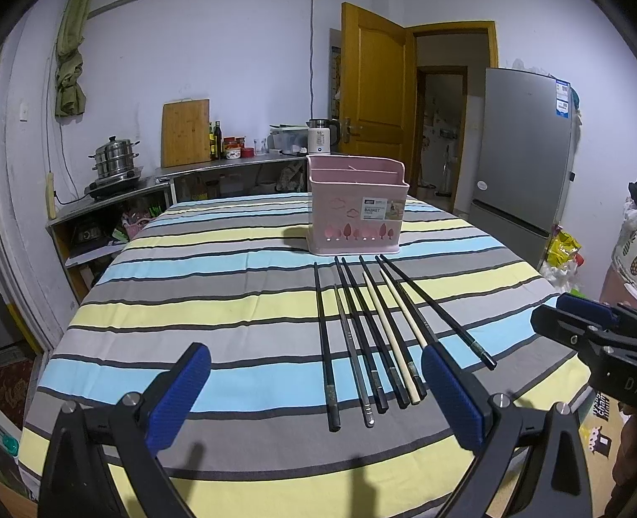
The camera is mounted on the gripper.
Which is farther away in this picture, the steel counter located at column 218, row 167 or the kettle located at column 320, row 135?
=> the kettle
Can you measure the spot at column 265, row 477 to the steel counter located at column 218, row 167?
=> approx. 1322mm
Depth of the striped tablecloth located at column 218, row 318 from the viewer?
=> approx. 254mm
distance from camera to the open yellow door located at column 374, row 87?
=> approx. 1587mm
Please tell me whether the pink utensil basket located at column 355, row 204 or the spot at column 361, row 326 is farther from the camera.
=> the pink utensil basket located at column 355, row 204
how about the steamer pot located at column 115, row 156, is it farther than 400mm from the camera
=> yes
